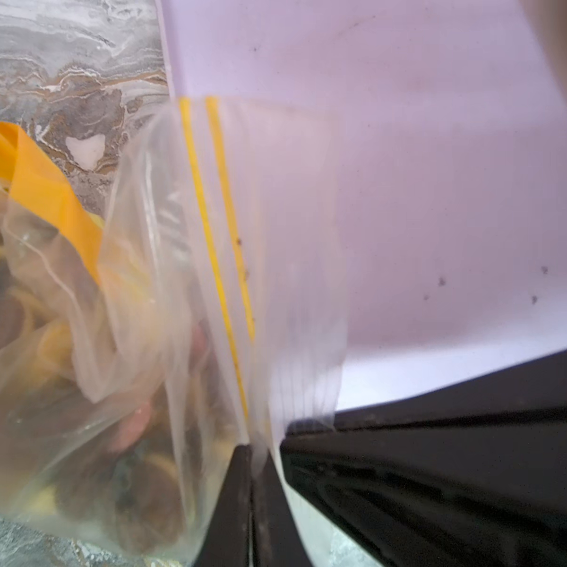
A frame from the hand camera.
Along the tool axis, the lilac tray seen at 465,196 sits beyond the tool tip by 10 cm.
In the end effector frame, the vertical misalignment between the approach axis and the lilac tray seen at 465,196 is 5 cm up.
